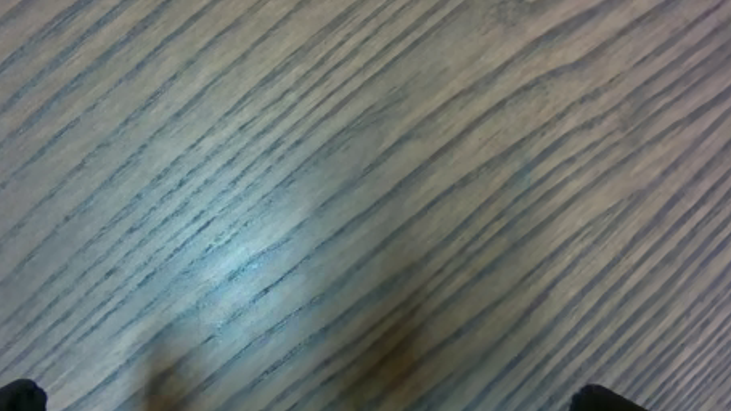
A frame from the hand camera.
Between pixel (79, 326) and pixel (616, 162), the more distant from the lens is pixel (616, 162).
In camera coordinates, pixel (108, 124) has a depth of 150 millimetres.
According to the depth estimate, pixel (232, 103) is 154 millimetres from the camera.
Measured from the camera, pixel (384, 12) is 163 millimetres away.
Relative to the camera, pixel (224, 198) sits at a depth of 149 millimetres.
